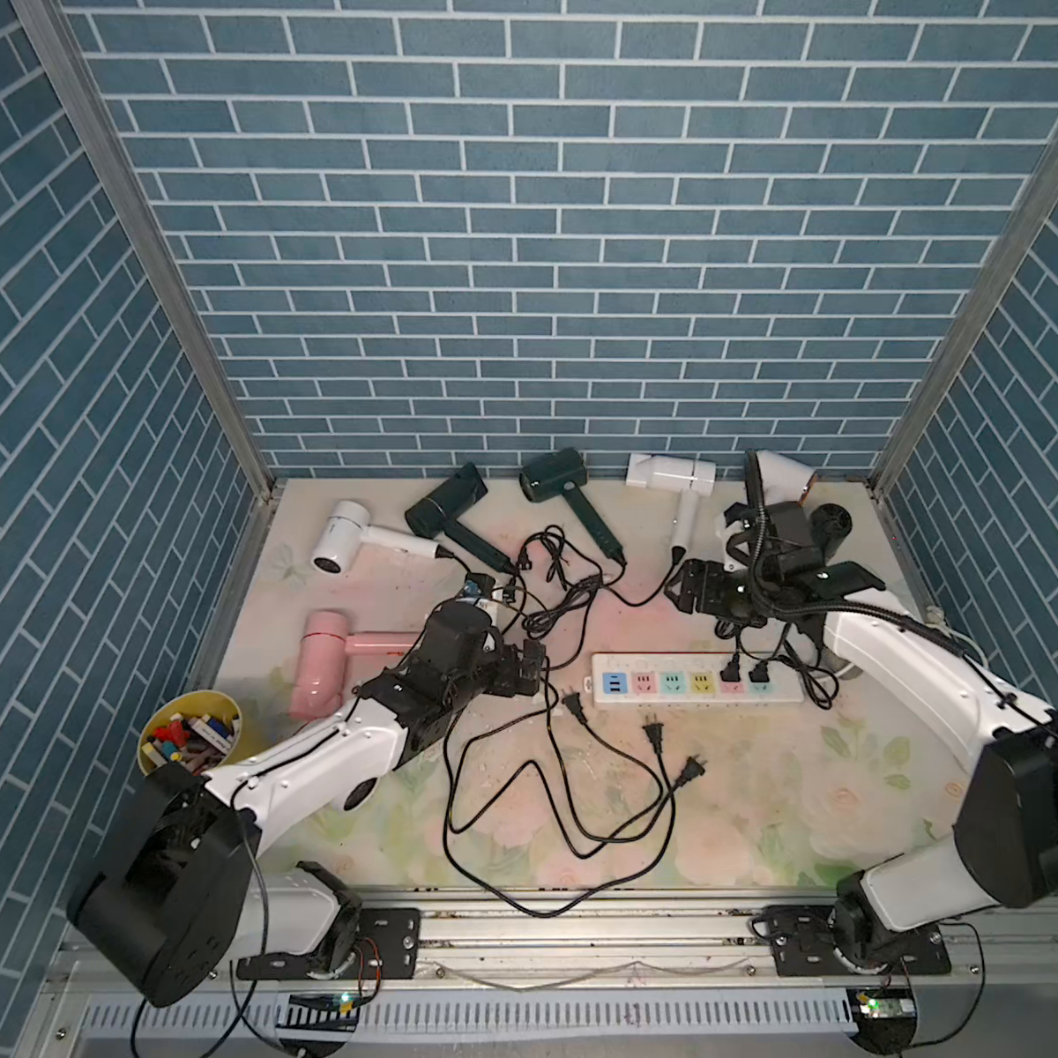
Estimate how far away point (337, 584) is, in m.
1.083
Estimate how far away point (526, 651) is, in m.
0.791
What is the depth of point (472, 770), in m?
0.884
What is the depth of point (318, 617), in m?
0.979
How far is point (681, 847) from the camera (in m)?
0.825
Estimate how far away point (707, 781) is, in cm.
88.1
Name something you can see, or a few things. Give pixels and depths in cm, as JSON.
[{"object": "dark green slim hair dryer", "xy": [435, 516], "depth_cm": 111.8}]
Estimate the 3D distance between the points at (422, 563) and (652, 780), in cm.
51.4
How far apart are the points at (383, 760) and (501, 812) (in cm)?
32.5
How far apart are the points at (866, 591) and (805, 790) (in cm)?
40.7
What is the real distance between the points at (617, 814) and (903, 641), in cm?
45.7
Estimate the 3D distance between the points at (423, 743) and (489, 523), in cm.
58.6
